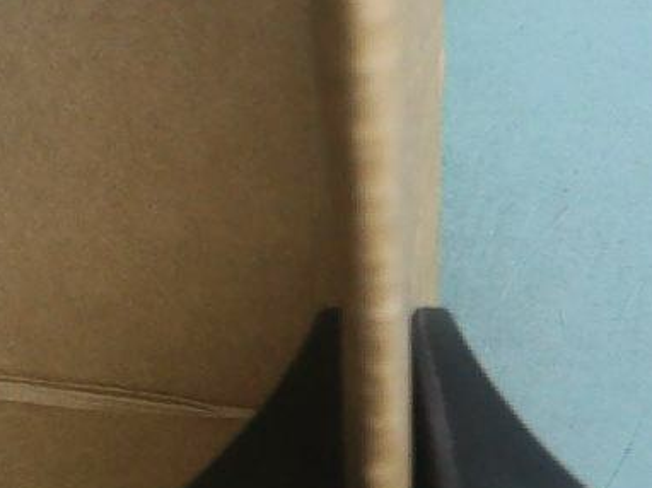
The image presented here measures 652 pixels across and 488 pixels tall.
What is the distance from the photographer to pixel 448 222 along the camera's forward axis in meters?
0.36

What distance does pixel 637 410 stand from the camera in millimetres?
346

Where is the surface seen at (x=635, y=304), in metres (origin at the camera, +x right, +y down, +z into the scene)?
(0.129, 0.025, 0.352)

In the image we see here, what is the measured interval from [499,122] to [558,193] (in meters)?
0.04

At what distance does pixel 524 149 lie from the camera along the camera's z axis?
1.198 feet

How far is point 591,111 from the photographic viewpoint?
367 millimetres

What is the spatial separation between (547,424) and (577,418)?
0.49 inches

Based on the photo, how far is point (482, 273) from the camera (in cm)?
35.7

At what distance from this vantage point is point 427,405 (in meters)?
0.09

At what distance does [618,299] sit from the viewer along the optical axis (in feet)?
1.16

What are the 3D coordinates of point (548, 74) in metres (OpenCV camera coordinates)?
(0.100, -0.076, 0.370)

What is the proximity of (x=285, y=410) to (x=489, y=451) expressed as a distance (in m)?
0.02

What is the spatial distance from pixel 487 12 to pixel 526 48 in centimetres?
2.5

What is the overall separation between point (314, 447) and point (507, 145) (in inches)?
11.76

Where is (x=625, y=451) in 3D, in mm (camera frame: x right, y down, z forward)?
(119, 82, 343)

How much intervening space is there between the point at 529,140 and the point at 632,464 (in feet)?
0.45

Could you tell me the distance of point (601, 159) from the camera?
0.36 meters

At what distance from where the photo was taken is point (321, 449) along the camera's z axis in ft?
0.28
